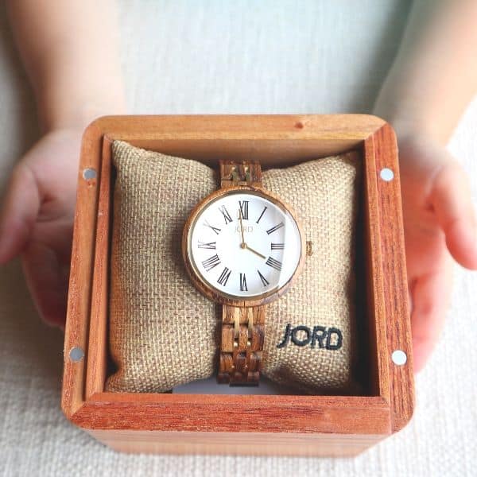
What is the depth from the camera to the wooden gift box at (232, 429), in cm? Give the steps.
Edges: (68, 284), (407, 284)
True size parallel to the image plane ≈ 10.5 cm
Size in the image = 407 − 68 = 339 px
Focal length ≈ 660 px
Depth = focal length × true size ÷ size in the image = 660 × 10.5 ÷ 339 = 20.4 cm
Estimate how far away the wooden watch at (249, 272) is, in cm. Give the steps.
Edges: (283, 203), (218, 381)
True size parallel to the image plane ≈ 5.8 cm
Size in the image = √((283 − 218)² + (381 − 203)²) = 189 px
Depth = focal length × true size ÷ size in the image = 660 × 5.8 ÷ 189 = 20.3 cm
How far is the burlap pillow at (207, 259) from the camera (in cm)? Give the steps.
Edges: (110, 266), (356, 266)
True size parallel to the image plane ≈ 7.7 cm
Size in the image = 356 − 110 = 246 px
Depth = focal length × true size ÷ size in the image = 660 × 7.7 ÷ 246 = 20.7 cm
